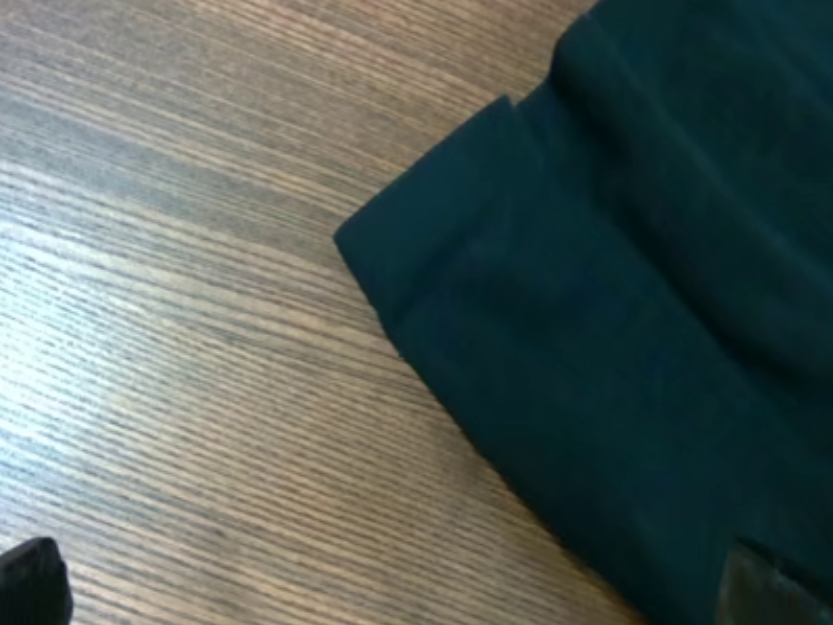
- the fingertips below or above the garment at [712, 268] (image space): below
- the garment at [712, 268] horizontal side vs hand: right
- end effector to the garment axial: 124 millimeters
